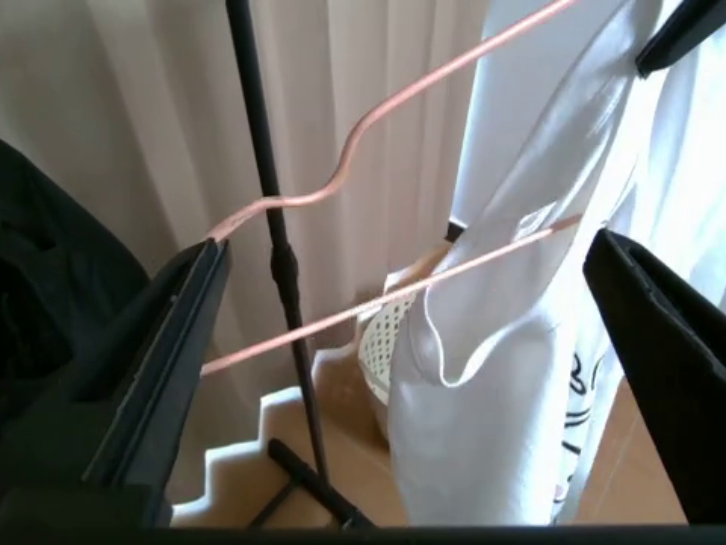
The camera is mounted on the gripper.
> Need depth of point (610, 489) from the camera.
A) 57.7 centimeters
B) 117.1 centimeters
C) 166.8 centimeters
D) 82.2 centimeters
B
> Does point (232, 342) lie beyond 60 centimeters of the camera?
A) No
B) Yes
B
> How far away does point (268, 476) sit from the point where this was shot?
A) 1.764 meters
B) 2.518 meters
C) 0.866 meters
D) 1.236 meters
D
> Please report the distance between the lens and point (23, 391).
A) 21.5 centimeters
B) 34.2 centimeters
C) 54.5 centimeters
B
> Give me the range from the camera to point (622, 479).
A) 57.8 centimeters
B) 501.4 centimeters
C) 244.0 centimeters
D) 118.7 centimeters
D
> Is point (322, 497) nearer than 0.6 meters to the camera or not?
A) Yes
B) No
B
